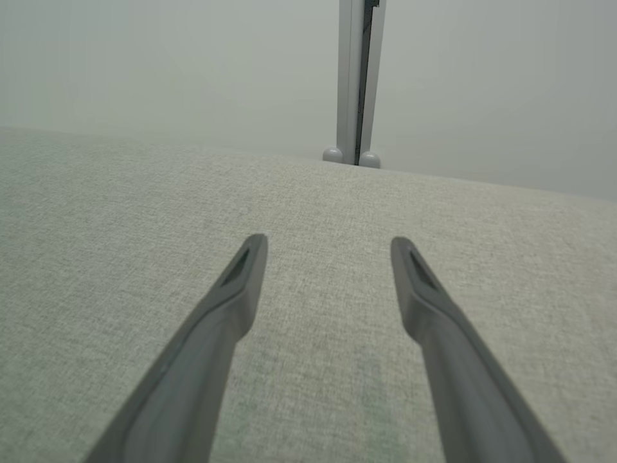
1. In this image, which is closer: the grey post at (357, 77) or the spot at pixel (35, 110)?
the grey post at (357, 77)
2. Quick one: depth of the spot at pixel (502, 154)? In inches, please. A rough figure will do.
19 inches
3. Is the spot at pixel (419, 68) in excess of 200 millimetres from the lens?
yes
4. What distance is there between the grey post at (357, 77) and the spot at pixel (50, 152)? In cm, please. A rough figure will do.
42 centimetres
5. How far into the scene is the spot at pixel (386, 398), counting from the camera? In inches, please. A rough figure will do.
5 inches
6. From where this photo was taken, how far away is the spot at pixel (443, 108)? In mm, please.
480 millimetres
